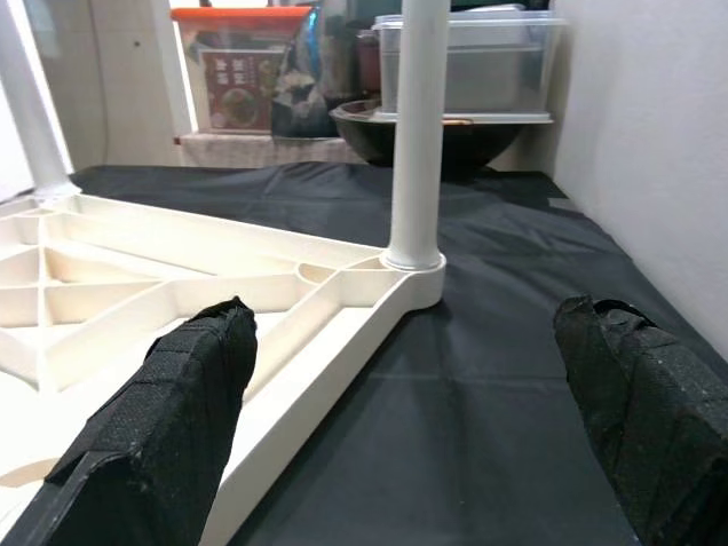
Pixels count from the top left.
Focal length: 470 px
### depth of the surface at 317,316
In meters, please. No need to be exact. Digits only.
0.36

### What is the Euclidean distance between the surface at 412,395 and the surface at 317,316, in meters? No need to be exact. Digits only.
0.10

### From the camera, how far is the surface at 129,393, in meters? No need to be exact. Digits only.
0.07

### In the actual world, the surface at 129,393 is how far from the surface at 362,330, in meters? No need to be exact. Digits only.
0.25

### Estimate the distance between the camera and the surface at 89,436. In meters, please. No need to be exact. Digits only.
0.06

